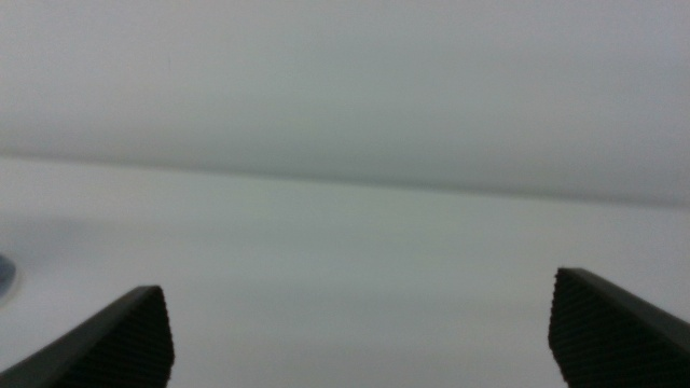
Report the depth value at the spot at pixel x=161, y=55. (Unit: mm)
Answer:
597 mm.
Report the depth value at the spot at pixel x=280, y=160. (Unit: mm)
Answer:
674 mm.
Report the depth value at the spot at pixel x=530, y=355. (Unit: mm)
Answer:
404 mm.
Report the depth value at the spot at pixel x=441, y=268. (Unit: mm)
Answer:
495 mm.
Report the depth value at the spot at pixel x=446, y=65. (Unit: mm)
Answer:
602 mm.
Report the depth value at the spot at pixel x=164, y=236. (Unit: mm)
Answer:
497 mm.
